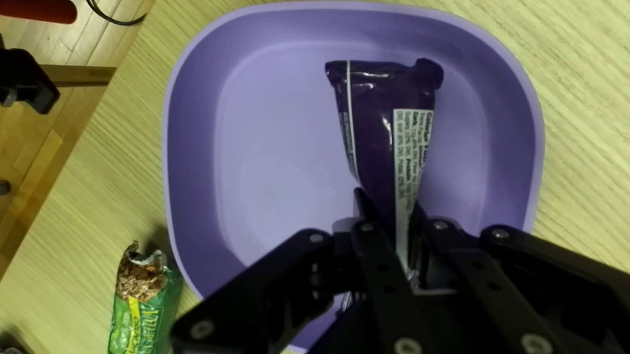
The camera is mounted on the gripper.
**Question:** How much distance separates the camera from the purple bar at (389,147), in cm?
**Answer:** 13.7

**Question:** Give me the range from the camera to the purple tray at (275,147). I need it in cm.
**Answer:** 21.1

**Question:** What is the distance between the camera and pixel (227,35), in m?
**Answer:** 0.177

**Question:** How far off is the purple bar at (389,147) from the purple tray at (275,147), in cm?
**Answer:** 9.1

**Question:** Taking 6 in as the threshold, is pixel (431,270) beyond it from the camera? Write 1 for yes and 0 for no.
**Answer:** 0

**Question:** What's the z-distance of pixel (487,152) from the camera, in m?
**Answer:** 0.176

